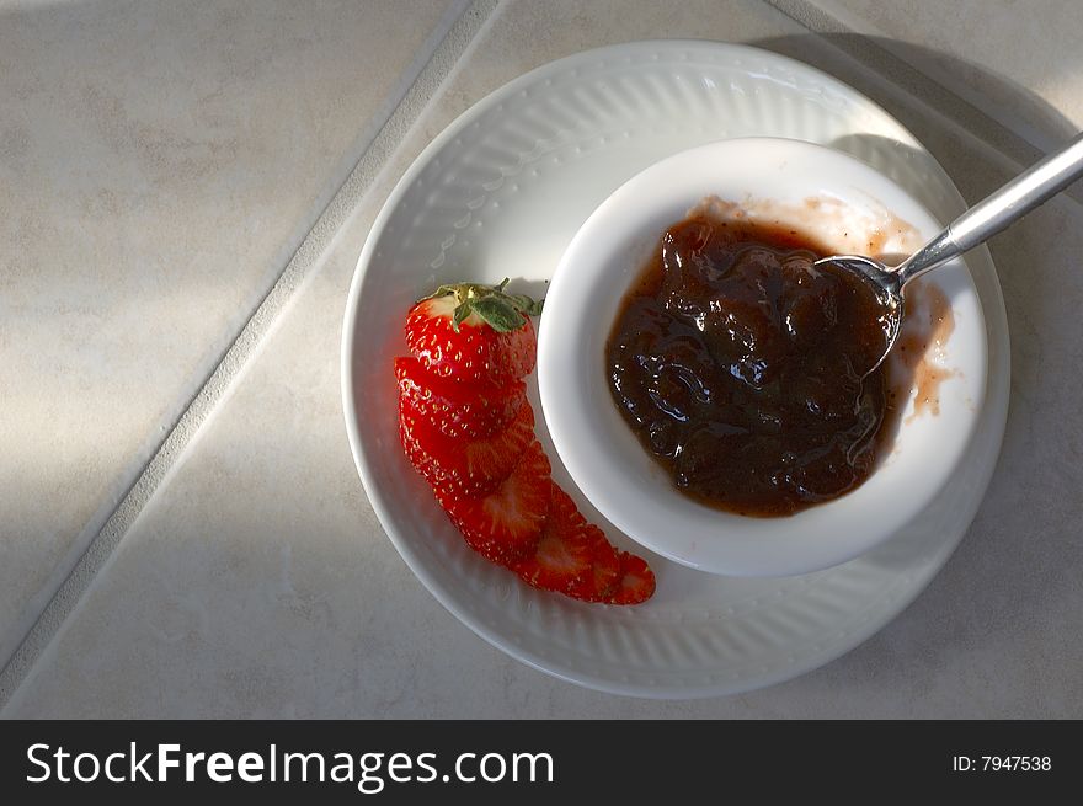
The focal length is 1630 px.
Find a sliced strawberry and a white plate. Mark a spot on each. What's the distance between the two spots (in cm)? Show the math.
Sliced strawberry: at (474, 334), depth ≈ 38.9 cm
White plate: at (519, 238), depth ≈ 40.8 cm
Difference in the image plane ≈ 2.7 cm
Depth difference = 40.8 - 38.9 = 1.9 cm
Distance = √(difference in the image plane² + depth difference²) = √(2.7² + 1.9²) = 3.3 cm
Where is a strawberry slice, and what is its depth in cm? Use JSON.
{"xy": [463, 453], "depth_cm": 39.4}
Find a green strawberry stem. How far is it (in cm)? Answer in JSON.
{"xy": [490, 305], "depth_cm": 38.7}
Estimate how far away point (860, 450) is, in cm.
36.6
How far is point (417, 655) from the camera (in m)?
0.431
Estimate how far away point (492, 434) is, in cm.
39.8
